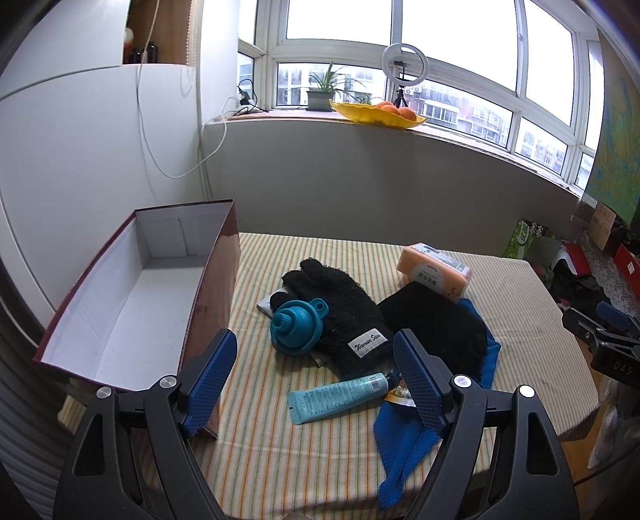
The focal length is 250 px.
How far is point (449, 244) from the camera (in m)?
0.769
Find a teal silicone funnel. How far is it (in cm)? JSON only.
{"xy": [296, 322], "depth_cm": 24.8}
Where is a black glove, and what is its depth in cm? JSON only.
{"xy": [356, 338], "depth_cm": 26.0}
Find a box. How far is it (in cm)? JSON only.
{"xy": [147, 306], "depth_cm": 29.6}
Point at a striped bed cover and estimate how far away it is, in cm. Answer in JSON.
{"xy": [265, 468], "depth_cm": 16.2}
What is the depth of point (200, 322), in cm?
18.9
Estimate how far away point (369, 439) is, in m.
0.189
